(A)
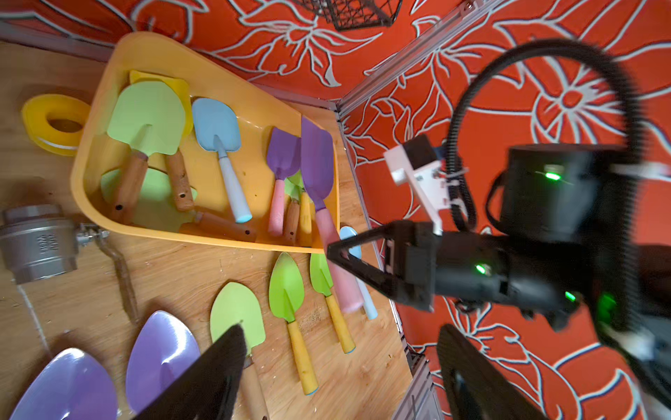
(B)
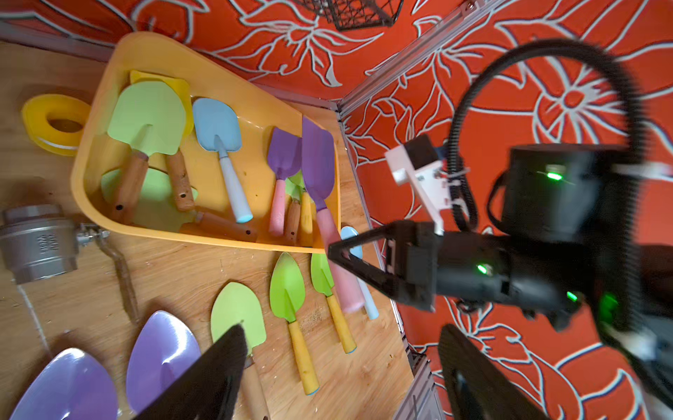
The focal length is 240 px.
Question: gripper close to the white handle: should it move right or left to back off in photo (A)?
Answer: Right

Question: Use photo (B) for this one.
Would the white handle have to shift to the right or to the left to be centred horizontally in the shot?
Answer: Right

